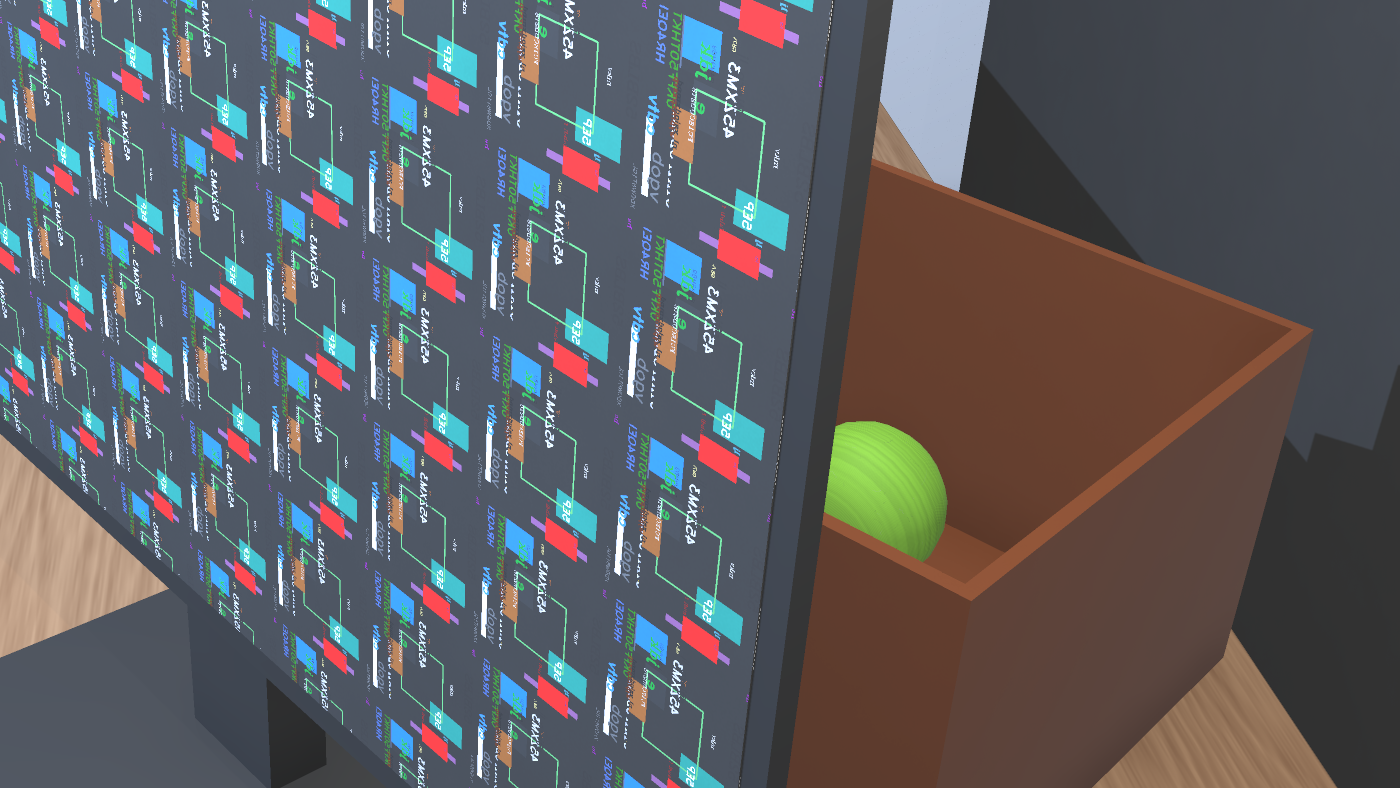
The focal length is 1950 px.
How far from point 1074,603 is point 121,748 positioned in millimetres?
370

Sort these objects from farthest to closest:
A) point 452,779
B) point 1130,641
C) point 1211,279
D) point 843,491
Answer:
point 1211,279 > point 843,491 > point 1130,641 > point 452,779

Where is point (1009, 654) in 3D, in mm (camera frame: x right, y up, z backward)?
(105, -89, -664)

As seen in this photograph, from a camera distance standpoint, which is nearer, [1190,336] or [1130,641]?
[1130,641]

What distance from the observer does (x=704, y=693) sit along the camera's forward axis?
1.641 ft

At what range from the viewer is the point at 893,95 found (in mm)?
3423

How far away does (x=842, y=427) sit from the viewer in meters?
0.846

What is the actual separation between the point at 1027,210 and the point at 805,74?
143.4cm

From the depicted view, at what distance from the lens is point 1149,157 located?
1546 mm

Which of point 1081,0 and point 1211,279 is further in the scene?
point 1081,0

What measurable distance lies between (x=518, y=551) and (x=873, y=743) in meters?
0.183

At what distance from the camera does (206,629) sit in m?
0.744

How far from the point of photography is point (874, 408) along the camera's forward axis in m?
0.956

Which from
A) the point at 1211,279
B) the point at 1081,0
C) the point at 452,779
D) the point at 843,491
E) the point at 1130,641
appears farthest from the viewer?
the point at 1081,0

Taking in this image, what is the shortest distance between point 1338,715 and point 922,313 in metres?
0.546

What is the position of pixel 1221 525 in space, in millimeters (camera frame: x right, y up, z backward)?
(214, -54, -801)

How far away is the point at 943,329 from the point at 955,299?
0.70 inches

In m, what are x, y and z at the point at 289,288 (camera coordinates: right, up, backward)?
(-0.125, 0.032, -0.595)

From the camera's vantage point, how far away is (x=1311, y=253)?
4.272 ft

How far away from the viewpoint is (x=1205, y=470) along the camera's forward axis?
75.6cm

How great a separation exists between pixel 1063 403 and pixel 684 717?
16.38 inches

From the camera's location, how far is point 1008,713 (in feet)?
2.251
